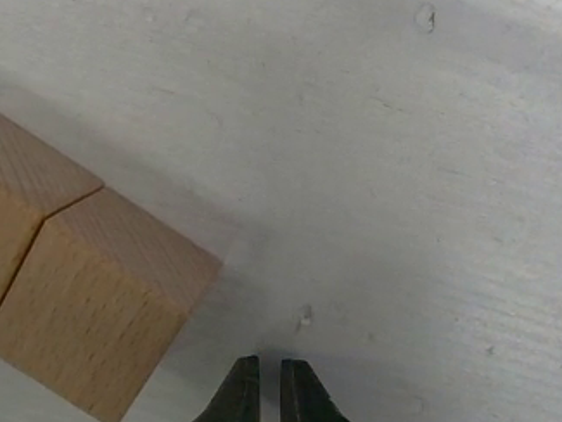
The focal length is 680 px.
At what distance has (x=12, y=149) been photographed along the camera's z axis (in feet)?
0.435

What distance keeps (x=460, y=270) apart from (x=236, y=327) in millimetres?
49

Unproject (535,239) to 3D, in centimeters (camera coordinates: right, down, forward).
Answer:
(5.0, 0.6, 13.5)

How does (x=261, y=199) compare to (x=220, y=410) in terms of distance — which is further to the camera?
(x=261, y=199)

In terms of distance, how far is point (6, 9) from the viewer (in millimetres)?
138

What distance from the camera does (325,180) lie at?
5.42 inches

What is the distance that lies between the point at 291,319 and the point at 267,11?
6.2 centimetres

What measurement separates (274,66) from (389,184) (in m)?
0.032

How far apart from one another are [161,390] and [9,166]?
2.37 inches

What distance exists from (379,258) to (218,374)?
0.045m

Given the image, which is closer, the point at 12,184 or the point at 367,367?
the point at 12,184

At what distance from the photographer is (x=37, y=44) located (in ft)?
0.457

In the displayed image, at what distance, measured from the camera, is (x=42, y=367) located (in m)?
0.122

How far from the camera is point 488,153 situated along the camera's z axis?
13.2cm

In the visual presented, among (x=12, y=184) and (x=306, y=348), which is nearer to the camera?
(x=12, y=184)

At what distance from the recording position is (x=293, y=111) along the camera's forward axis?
5.34 inches

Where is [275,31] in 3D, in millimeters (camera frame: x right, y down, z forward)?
(-1, -34, 133)

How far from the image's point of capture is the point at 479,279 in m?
0.138

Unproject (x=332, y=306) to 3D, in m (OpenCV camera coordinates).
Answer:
(0.011, 0.020, 0.143)

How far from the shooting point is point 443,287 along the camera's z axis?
0.457 ft
